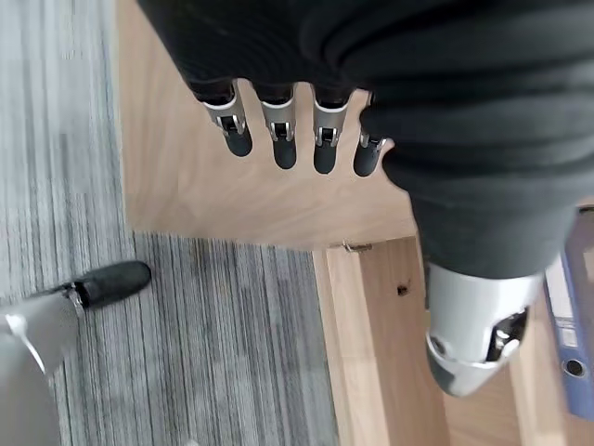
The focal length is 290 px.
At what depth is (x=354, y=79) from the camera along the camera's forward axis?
0.209 feet

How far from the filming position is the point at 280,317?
2.298 ft

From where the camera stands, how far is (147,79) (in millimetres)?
150

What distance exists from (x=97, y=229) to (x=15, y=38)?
370mm

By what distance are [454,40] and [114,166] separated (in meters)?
0.659

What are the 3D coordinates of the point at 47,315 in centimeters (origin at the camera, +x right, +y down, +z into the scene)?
(-33.0, 9.8, 37.7)

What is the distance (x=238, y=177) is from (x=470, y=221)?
0.227m

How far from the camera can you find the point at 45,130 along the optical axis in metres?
0.520

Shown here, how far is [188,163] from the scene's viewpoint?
9.10 inches

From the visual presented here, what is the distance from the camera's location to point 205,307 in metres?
0.615

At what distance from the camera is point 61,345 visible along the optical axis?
1.265 feet

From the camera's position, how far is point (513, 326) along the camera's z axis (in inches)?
3.01

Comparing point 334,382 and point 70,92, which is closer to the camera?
point 70,92

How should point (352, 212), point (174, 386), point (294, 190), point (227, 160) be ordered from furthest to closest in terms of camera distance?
point (174, 386) > point (352, 212) > point (294, 190) > point (227, 160)

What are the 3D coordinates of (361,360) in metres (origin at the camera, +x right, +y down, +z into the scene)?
(0.144, 0.302, 0.725)

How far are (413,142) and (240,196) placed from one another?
0.277 metres

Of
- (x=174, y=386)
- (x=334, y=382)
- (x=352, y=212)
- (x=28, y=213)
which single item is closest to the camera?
(x=352, y=212)

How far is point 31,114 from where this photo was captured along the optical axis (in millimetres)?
512

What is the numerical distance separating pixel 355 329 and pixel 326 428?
25.7 cm

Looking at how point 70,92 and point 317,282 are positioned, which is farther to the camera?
point 317,282

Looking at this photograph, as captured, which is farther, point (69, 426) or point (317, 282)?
point (317, 282)

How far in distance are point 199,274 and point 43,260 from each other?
0.835ft

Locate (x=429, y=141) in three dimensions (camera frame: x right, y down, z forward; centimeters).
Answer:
(2.5, -2.0, 5.9)
